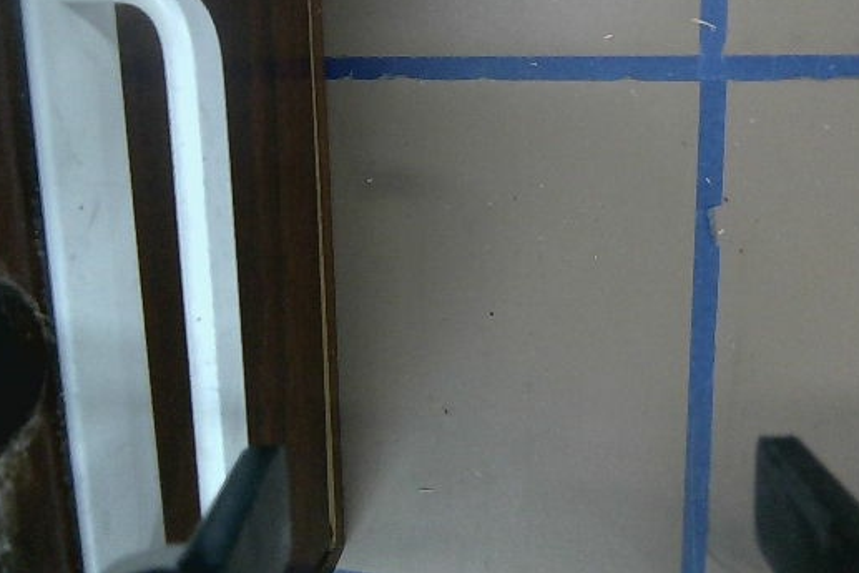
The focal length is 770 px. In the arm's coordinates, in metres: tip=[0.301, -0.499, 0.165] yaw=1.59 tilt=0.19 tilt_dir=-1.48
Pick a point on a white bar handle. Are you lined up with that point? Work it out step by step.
White bar handle: pixel (196, 243)
Where the gripper would land: (566, 270)
Gap right in the image ≈ -0.070 m
Gap up in the image ≈ 0.043 m
Image right, in the arm's axes = (cos(yaw), sin(yaw)) = (cos(1.59), sin(1.59)) = (-0.019, 1.000)
Image up, in the arm's axes = (-sin(yaw), cos(yaw)) = (-1.000, -0.019)
Move = gap right · image right + gap up · image up = -0.070 · (-0.019, 1.000) + 0.043 · (-1.000, -0.019) = (-0.042, -0.071) m
New position = tip + move = (0.301, -0.499) + (-0.042, -0.071) = (0.259, -0.570) m
Distance to move = √((-0.042)² + (-0.071)²) = 0.082 m
Lined up (within 0.02 m)? 0.082 ≥ 0.02, so no
